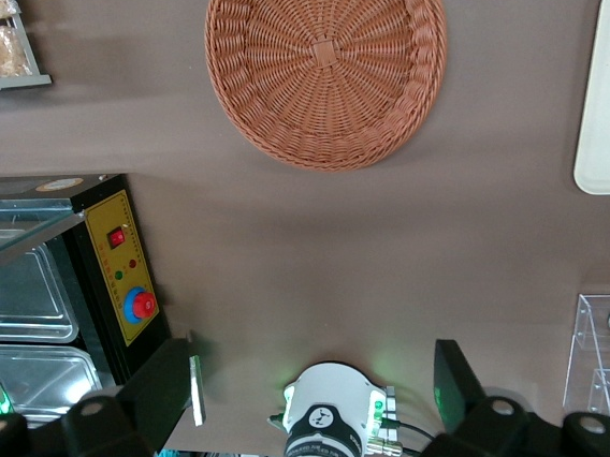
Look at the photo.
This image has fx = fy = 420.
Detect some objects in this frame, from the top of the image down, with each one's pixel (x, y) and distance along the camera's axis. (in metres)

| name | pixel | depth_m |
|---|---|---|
| clear plastic container | [35, 306] | 0.653 |
| clear plastic container | [41, 383] | 0.714 |

